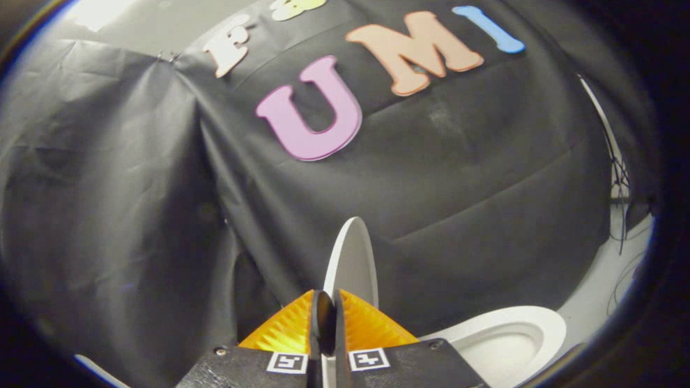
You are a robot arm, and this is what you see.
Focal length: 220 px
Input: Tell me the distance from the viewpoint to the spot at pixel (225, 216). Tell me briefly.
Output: About 61.4 centimeters from the camera.
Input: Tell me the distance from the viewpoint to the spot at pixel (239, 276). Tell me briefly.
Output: About 50.3 centimeters from the camera.
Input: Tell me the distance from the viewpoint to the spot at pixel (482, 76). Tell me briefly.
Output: About 45.9 centimeters from the camera.
